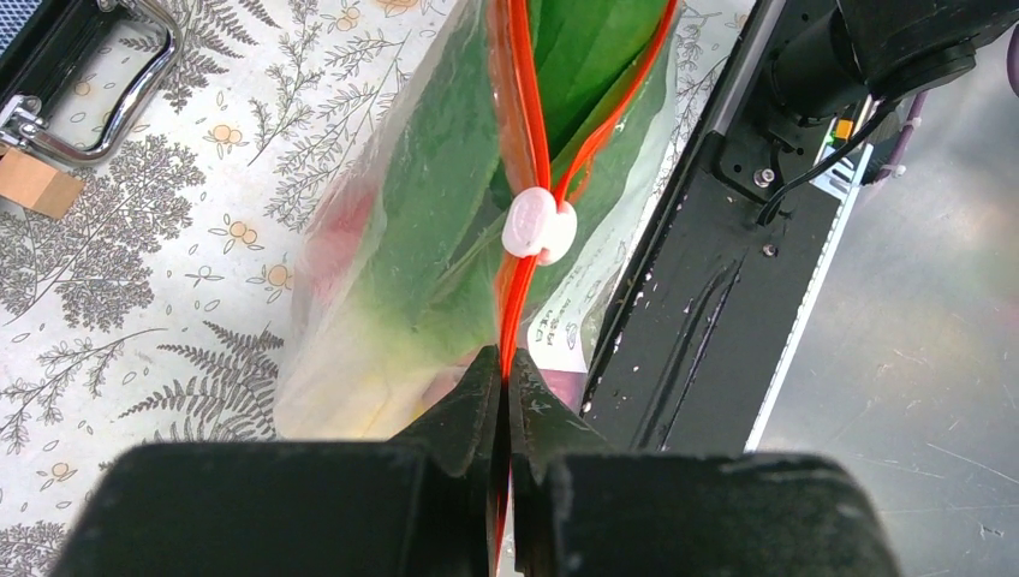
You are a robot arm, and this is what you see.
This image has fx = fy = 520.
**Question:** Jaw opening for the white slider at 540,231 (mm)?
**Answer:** 16

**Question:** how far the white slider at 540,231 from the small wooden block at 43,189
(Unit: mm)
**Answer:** 302

